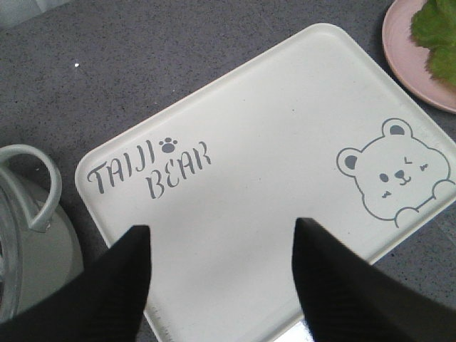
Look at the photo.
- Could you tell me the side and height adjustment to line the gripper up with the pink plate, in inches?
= right 9.4 and up 0.9
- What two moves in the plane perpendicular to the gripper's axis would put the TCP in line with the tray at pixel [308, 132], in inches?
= right 4.3 and down 2.2
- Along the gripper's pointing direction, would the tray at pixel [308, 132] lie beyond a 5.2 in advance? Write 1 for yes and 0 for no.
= 1
